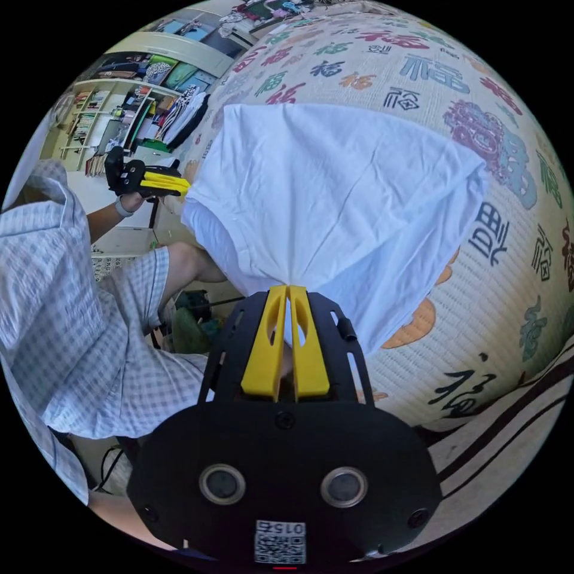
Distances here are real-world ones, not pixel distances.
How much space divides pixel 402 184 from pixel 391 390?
0.257 metres

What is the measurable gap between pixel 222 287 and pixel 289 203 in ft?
3.256

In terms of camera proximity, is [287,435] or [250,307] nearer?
[287,435]

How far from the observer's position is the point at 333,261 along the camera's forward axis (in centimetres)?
19.1

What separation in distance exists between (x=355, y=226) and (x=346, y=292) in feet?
0.257

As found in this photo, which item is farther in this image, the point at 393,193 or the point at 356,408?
the point at 393,193

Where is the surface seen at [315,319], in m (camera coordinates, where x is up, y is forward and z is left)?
(-0.015, 0.089, -0.014)

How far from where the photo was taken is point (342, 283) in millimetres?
196

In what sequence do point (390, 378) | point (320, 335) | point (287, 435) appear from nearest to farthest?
point (287, 435)
point (320, 335)
point (390, 378)

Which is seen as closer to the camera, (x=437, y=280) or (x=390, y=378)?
(x=437, y=280)

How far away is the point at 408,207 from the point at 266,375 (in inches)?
7.99

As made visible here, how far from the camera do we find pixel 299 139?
0.643 feet

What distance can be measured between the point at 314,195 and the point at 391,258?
12.3 centimetres

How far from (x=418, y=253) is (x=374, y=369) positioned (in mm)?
152

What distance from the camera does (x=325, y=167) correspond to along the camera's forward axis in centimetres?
18.4

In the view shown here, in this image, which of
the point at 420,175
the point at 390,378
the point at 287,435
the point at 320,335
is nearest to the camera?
the point at 287,435

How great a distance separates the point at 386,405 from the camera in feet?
0.606

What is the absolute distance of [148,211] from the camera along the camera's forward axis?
6.226 feet

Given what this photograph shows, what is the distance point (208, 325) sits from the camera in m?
0.976

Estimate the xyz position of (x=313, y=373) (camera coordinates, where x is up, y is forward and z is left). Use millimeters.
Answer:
(-33, 64, -10)

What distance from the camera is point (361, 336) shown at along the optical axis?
0.620ft

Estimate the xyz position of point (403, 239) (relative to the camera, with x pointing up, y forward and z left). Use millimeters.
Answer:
(56, 152, -122)

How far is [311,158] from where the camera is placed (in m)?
0.193
